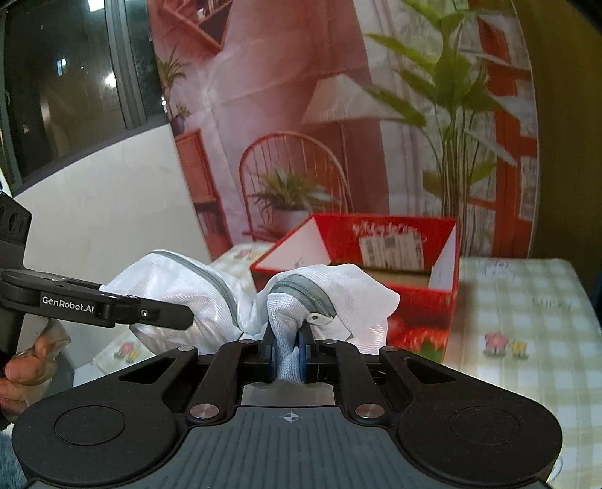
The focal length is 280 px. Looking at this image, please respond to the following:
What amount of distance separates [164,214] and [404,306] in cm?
124.7

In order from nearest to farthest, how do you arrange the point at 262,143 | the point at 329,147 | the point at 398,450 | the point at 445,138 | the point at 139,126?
the point at 398,450 < the point at 445,138 < the point at 329,147 < the point at 262,143 < the point at 139,126

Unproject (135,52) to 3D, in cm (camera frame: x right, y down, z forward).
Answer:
(-82.4, -114.9, 103.5)

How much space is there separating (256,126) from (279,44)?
0.925ft

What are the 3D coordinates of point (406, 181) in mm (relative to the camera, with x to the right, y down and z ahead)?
(303, -209, 650)

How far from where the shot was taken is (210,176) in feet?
3.508

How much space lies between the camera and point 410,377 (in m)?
0.068

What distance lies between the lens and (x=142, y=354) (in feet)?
1.660

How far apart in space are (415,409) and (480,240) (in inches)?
27.97

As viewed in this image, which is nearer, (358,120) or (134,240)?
(358,120)

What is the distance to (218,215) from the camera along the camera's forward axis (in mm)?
1164

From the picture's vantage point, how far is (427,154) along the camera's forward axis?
0.579m

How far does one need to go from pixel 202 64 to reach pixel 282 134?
439 millimetres

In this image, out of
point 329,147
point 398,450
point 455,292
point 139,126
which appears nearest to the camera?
point 398,450

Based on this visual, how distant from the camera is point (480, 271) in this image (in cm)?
50.5

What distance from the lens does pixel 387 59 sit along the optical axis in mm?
503

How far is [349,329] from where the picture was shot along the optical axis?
131 mm

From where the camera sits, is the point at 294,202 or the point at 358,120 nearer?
the point at 358,120

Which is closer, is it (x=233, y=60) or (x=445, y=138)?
(x=445, y=138)

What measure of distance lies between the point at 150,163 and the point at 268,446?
1.404m

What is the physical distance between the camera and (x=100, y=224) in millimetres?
1109

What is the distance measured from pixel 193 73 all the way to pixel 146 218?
719 millimetres

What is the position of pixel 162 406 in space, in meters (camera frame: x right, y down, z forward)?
(-0.029, 0.033, 0.055)
